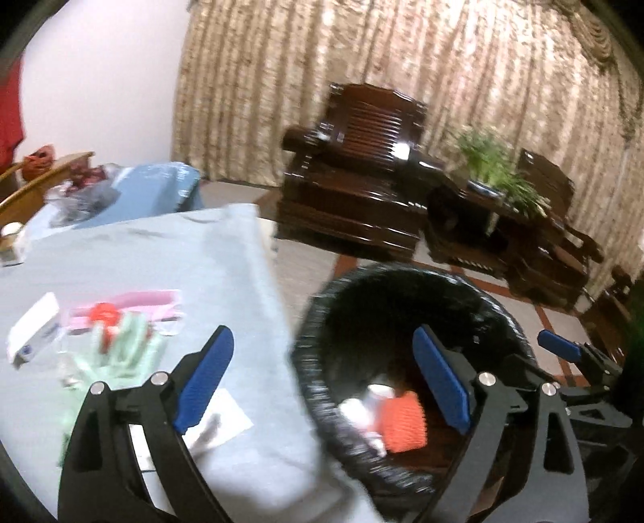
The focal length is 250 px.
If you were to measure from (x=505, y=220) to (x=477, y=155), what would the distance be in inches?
26.76

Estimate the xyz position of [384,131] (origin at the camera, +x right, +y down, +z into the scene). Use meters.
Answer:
(0.425, -0.933, 1.522)

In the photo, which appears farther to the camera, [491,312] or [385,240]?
[385,240]

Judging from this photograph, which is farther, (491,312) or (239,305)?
(491,312)

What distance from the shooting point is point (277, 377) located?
8.39 inches

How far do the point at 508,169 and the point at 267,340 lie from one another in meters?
1.826

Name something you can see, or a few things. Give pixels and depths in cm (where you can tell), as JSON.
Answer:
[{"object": "desk", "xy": [226, 281], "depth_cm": 31.5}, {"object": "grey tablecloth", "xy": [226, 257], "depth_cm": 34.6}, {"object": "white packet", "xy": [33, 329]}]

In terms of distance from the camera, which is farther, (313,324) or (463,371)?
(313,324)

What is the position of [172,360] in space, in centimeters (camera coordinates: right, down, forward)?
(-16.1, 10.2, 21.2)

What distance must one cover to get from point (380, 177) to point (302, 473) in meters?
1.727

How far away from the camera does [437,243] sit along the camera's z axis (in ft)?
4.793

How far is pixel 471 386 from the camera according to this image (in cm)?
6.5

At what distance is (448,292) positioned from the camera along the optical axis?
14.44 inches

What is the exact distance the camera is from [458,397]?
0.212 feet

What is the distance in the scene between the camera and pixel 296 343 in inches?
9.23

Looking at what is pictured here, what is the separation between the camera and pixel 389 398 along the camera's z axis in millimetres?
412

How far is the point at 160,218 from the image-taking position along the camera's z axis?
0.393 metres

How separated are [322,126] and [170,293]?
162.1cm
